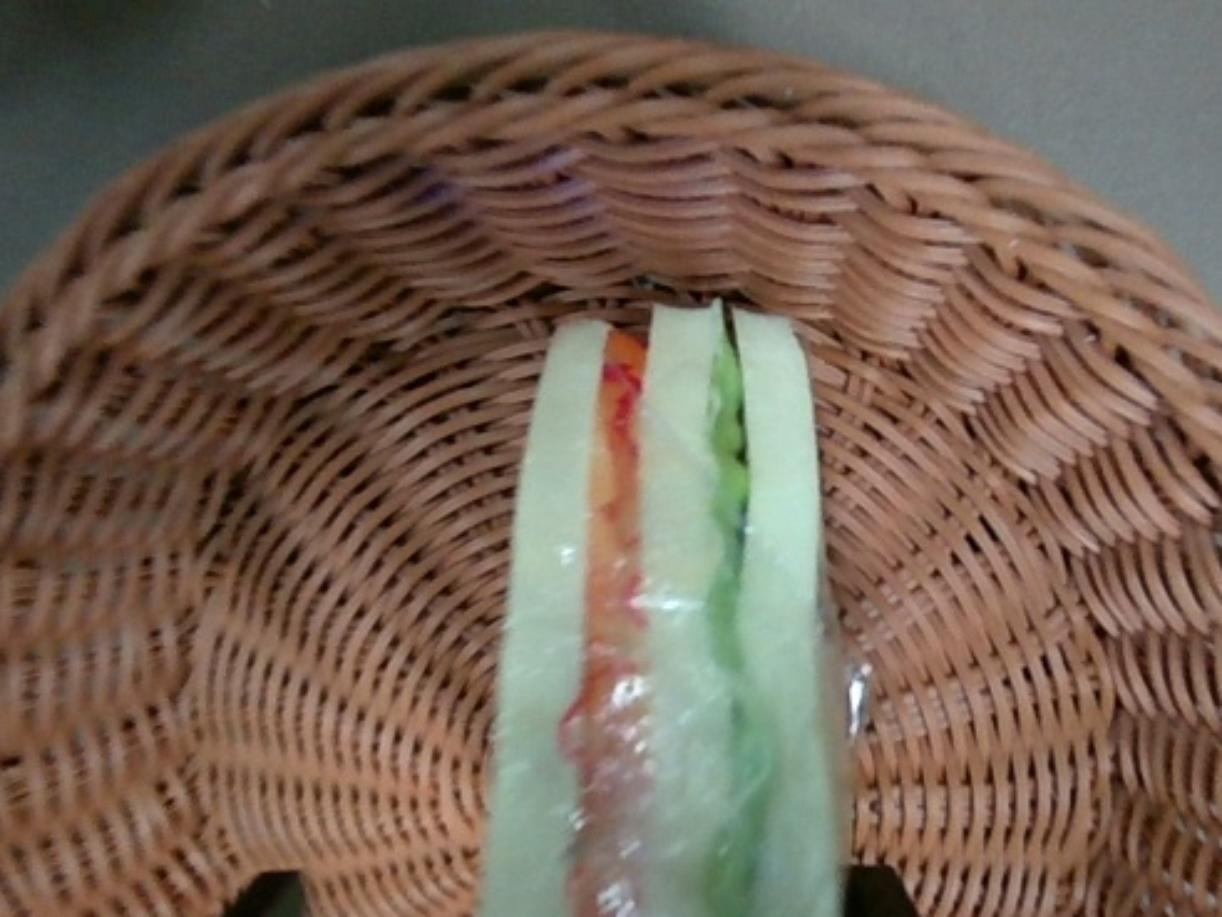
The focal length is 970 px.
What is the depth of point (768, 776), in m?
0.148
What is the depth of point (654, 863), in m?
0.145
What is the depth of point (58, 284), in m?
0.166
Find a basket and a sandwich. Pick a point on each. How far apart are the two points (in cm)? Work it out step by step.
Basket: at (1094, 560), depth ≈ 19.8 cm
Sandwich: at (659, 784), depth ≈ 14.6 cm
Offset in the image plane ≈ 9.4 cm
Depth offset = 19.8 - 14.6 = 5.2 cm
Straight-line distance = √(offset in the image plane² + depth offset²) = √(9.4² + 5.2²) = 10.7 cm
